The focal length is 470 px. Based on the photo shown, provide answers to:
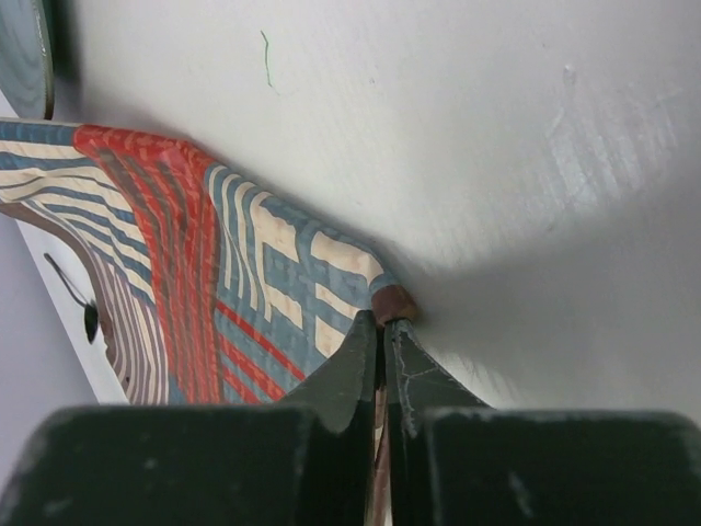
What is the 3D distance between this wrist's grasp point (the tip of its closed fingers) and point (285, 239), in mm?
47

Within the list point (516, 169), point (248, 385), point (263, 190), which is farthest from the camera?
point (248, 385)

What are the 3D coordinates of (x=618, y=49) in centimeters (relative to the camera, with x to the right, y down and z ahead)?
(4.7, -3.8, 8.0)

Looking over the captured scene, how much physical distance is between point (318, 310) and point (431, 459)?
0.138 metres

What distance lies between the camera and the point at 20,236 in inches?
30.27

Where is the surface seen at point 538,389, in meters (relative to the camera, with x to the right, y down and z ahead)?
(0.048, 0.032, 0.116)

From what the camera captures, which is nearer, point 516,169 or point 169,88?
point 516,169

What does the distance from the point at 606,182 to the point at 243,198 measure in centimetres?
13.3

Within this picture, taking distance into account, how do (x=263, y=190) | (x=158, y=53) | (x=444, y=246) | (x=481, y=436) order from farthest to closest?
(x=158, y=53) > (x=263, y=190) > (x=444, y=246) > (x=481, y=436)

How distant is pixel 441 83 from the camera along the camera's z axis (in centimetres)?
10.9

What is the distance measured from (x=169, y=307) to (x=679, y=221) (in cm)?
27.7

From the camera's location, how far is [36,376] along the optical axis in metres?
0.748

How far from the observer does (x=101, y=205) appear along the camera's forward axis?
305mm

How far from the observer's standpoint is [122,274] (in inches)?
13.49

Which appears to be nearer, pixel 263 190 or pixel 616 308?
pixel 616 308

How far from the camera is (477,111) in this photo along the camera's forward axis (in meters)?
0.105

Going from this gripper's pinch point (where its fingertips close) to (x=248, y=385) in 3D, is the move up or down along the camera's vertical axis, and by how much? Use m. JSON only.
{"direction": "down", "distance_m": 0.043}

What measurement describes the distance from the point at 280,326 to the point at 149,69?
0.136 meters

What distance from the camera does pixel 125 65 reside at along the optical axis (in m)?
0.245

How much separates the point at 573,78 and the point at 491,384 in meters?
0.080

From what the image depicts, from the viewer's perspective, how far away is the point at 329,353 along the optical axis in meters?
0.173

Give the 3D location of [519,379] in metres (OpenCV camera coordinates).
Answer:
(0.044, 0.030, 0.120)

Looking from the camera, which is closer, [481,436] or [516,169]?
[481,436]

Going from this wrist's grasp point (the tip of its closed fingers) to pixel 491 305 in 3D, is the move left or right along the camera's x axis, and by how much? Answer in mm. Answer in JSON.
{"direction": "right", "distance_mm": 26}

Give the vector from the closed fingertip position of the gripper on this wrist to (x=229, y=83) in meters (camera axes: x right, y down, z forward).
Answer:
(-0.054, -0.083, 0.029)

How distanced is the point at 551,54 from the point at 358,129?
0.194 feet

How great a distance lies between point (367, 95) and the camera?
0.422ft
